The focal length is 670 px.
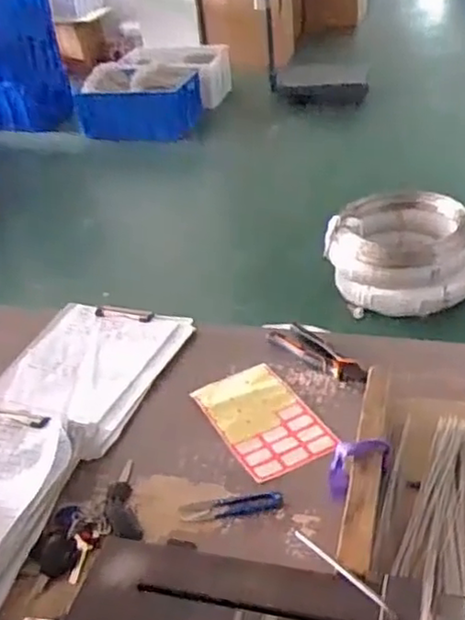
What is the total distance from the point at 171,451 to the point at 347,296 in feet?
4.255

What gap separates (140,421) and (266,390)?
0.166m

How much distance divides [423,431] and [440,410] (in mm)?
38

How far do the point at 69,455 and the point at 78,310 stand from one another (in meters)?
0.319

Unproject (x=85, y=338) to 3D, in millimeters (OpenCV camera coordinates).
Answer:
(-211, 47, 976)

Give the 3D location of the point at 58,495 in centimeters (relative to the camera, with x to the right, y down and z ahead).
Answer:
(-19.4, 20.7, 72.2)

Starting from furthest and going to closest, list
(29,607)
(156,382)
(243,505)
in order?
(156,382)
(243,505)
(29,607)

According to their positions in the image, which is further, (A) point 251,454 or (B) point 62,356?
(B) point 62,356

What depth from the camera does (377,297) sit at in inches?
75.97

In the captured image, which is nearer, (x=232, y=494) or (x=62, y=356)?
(x=232, y=494)

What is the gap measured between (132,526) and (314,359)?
333 millimetres

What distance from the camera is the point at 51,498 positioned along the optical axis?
0.711m

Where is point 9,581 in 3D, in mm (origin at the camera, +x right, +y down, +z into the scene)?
(-224, 273, 640)

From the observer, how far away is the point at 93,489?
739mm

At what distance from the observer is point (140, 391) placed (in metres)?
0.877

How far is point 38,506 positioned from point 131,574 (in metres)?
0.145

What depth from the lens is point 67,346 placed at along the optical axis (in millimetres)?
964

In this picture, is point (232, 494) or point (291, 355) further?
point (291, 355)

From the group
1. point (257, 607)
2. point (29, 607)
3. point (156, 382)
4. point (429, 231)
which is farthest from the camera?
point (429, 231)

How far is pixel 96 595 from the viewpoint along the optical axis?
589mm

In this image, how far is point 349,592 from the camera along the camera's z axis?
0.545 metres

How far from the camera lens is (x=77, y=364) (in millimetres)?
934

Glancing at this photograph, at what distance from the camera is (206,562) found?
60.5cm
